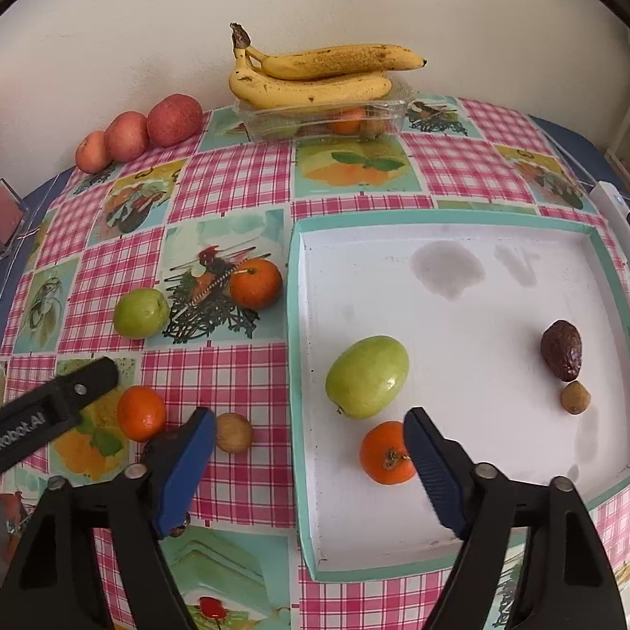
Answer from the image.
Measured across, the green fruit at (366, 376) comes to 0.048 m.
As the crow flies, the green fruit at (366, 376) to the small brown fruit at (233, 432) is 0.081 m.
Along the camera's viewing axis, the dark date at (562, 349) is 0.143 m out.
